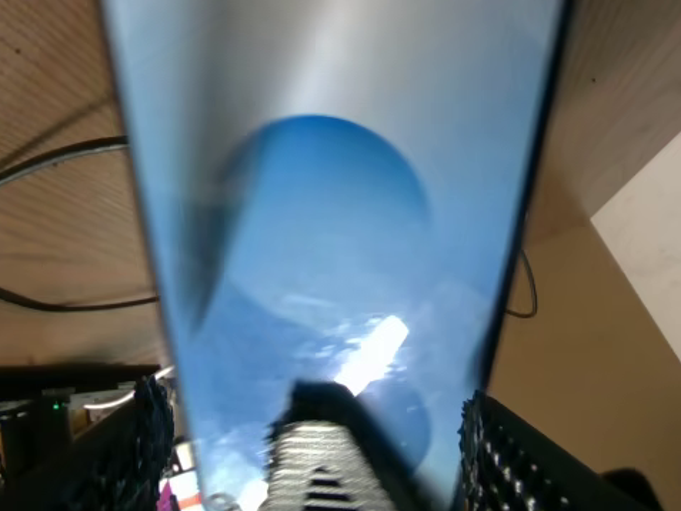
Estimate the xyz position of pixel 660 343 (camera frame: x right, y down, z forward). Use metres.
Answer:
(0.563, 0.155, 0.837)

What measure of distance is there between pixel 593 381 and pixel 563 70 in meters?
0.700

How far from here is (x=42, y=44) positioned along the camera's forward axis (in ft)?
0.465

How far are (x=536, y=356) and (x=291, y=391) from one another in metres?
0.849

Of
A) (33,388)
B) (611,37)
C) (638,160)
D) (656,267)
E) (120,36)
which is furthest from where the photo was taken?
(656,267)

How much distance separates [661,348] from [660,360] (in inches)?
0.81

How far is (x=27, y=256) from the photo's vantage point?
254mm

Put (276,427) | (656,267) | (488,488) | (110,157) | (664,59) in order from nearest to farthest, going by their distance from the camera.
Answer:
(488,488) → (276,427) → (110,157) → (664,59) → (656,267)

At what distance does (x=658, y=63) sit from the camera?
34.7 centimetres

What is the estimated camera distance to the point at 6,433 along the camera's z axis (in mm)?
429

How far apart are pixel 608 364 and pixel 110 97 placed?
2.971 feet

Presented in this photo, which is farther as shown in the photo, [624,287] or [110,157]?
[624,287]

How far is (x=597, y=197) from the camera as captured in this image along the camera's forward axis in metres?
0.761

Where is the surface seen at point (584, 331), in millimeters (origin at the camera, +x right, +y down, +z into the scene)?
(442, 139, 859)

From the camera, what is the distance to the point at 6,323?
32.7cm

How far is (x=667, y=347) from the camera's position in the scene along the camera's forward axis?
2.733 feet

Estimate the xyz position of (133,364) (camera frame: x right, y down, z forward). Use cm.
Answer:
(-27.5, 14.5, 60.1)

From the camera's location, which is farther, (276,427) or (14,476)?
(14,476)

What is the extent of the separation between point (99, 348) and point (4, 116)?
0.375 meters

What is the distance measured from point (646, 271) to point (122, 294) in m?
0.820

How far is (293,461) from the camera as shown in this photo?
0.371 feet

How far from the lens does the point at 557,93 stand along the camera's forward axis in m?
0.328

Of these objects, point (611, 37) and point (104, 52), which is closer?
point (104, 52)
